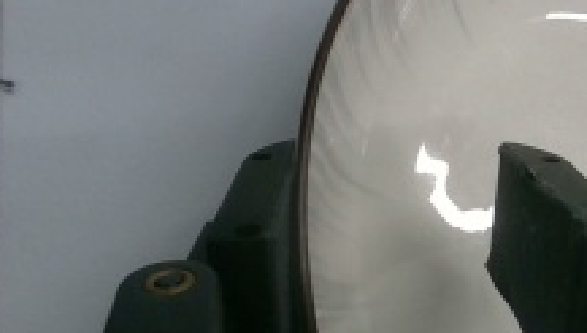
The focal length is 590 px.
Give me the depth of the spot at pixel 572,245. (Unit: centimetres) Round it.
7 centimetres.
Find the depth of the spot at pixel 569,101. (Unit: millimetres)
135 millimetres.
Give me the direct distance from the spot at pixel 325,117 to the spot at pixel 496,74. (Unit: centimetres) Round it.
5 centimetres.
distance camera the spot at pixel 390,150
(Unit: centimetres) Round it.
12 centimetres.
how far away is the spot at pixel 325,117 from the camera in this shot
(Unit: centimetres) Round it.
10 centimetres.
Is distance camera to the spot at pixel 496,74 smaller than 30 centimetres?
Yes.
